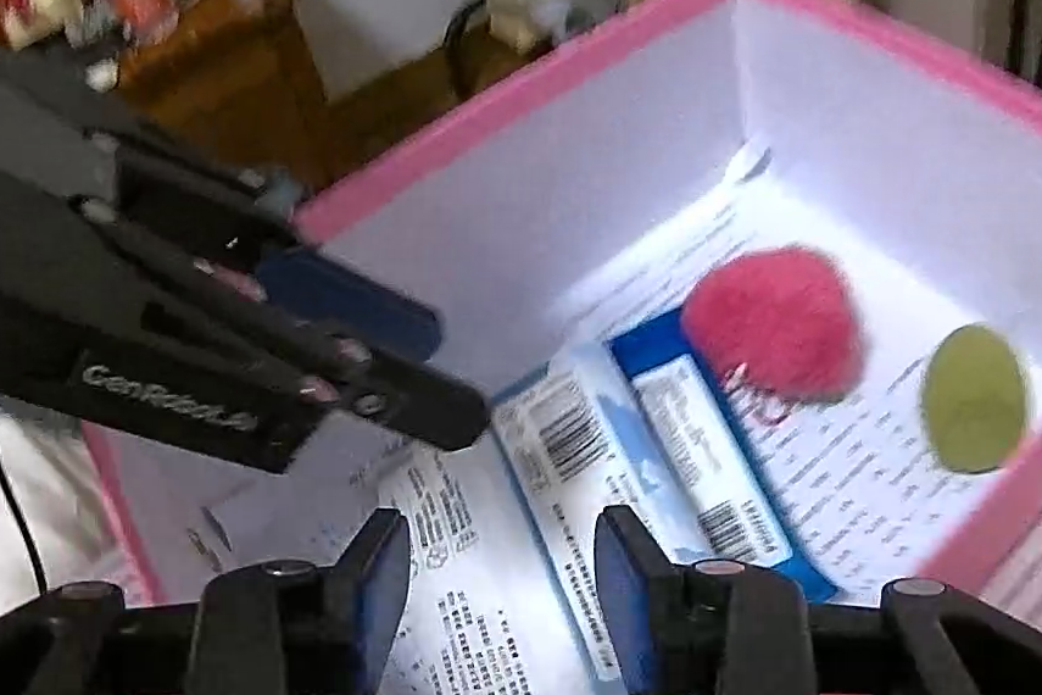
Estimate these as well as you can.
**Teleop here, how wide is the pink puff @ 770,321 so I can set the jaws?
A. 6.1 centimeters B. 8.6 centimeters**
A

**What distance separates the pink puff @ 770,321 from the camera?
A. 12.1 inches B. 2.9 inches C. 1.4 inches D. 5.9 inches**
A

